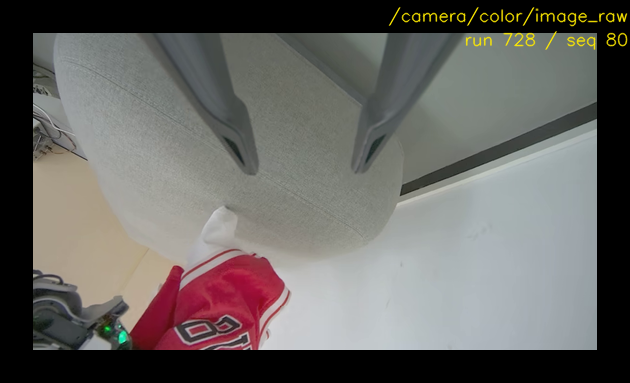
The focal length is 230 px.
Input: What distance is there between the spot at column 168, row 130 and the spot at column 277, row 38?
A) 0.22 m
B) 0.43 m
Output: A)
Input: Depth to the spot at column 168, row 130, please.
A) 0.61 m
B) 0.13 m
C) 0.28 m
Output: C)
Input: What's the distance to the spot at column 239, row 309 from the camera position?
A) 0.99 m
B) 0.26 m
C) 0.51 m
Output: B)
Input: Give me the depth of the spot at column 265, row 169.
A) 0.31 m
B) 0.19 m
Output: A)
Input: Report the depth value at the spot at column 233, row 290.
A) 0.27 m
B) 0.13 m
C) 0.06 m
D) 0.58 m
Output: A)
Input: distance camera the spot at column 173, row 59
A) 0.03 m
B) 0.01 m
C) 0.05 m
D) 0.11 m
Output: C)
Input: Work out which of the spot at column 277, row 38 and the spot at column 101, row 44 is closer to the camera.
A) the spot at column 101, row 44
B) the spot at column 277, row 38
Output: A)
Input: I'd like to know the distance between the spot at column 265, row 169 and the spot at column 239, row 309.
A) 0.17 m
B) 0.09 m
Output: A)
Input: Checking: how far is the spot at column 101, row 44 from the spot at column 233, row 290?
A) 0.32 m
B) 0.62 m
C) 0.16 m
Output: A)
